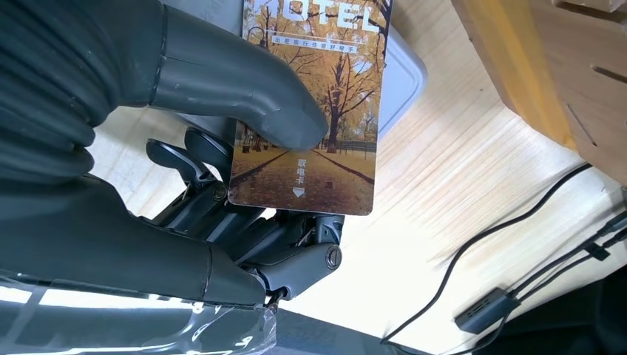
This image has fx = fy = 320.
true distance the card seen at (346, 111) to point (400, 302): 25.4 centimeters
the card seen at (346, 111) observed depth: 12.8 centimeters
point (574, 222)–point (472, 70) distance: 24.7 centimeters
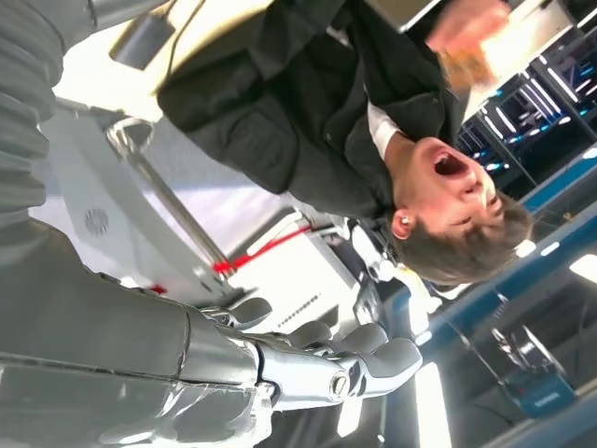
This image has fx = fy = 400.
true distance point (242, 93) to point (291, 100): 7.4 centimeters
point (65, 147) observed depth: 150.3 centimeters
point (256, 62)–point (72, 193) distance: 116.4 centimeters
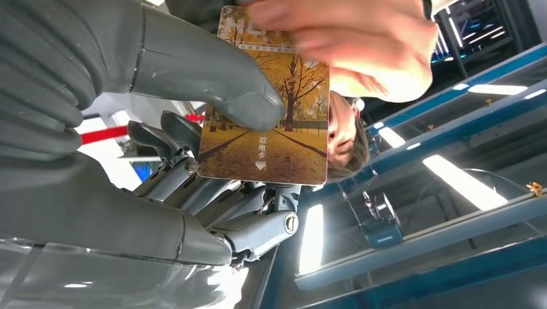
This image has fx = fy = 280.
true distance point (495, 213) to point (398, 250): 67.6 centimeters
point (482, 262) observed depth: 170.0 centimeters
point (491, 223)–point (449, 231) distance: 24.9 centimeters
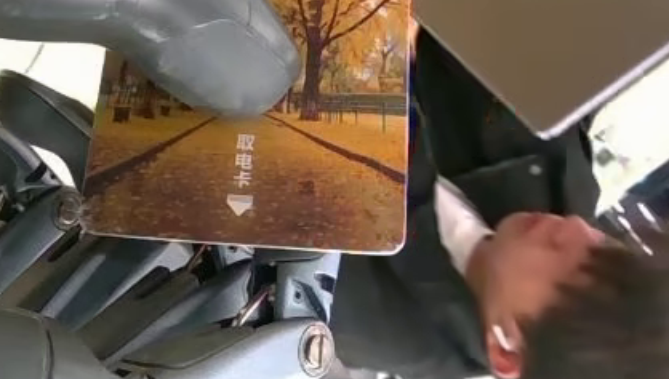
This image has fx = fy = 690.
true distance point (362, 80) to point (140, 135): 4.1 centimeters
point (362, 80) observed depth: 12.6 centimeters
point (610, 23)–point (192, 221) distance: 27.2 centimeters
